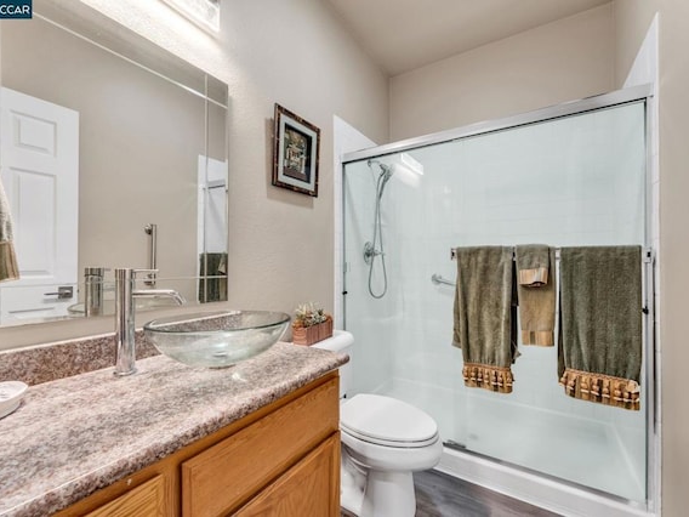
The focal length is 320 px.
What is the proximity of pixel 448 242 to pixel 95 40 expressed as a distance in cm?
188

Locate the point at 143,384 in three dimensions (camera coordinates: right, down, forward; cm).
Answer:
(-50, 31, 79)

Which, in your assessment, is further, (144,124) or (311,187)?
(311,187)

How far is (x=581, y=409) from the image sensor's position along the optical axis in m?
1.83

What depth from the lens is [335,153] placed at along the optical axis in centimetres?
204

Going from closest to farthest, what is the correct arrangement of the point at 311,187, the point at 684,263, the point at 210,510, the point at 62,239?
the point at 210,510 → the point at 62,239 → the point at 684,263 → the point at 311,187

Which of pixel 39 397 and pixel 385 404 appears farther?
pixel 385 404

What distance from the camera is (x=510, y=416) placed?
6.34 ft

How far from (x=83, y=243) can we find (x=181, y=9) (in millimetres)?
894

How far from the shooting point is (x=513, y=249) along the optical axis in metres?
1.53

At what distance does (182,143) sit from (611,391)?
6.43ft

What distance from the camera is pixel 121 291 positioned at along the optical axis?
0.86m

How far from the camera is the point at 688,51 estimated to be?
102 centimetres

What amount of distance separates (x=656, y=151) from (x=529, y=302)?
0.78 meters

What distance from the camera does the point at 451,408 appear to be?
2.02m

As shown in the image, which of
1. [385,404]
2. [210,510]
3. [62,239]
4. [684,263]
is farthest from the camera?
[385,404]

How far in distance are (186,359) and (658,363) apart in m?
1.76

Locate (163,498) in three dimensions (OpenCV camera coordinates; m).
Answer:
(-0.31, 0.41, 0.54)

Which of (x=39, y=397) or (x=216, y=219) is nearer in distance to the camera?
(x=39, y=397)

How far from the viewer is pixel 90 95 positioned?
93 centimetres

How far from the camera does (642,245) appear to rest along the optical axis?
136 centimetres

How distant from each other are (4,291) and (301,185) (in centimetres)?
123

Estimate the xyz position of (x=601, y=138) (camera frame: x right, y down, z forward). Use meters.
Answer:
(1.30, -0.61, 1.60)
